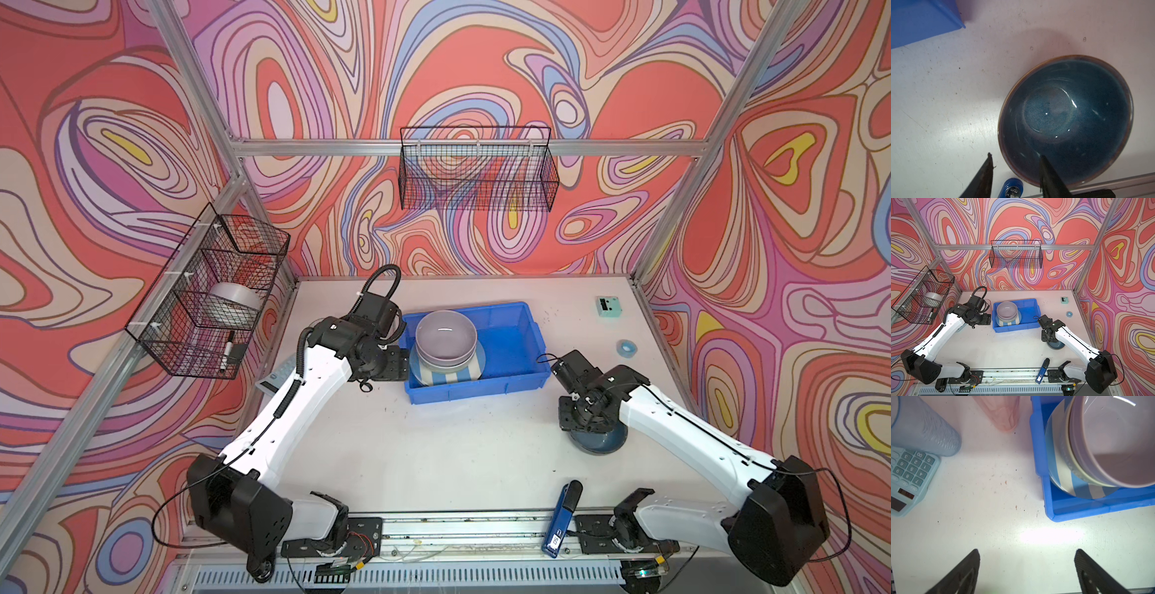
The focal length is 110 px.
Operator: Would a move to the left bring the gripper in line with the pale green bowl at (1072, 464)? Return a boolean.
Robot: False
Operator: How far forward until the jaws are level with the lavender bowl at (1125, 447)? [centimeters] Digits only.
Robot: 12.9
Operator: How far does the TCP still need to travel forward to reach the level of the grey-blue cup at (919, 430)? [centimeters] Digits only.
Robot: 11.4
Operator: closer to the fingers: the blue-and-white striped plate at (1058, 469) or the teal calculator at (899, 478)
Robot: blue-and-white striped plate
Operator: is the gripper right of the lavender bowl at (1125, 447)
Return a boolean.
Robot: False
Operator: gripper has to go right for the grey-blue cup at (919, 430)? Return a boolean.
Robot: False
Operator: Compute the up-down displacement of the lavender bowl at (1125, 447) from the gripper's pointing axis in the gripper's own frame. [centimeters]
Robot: 6.9 up
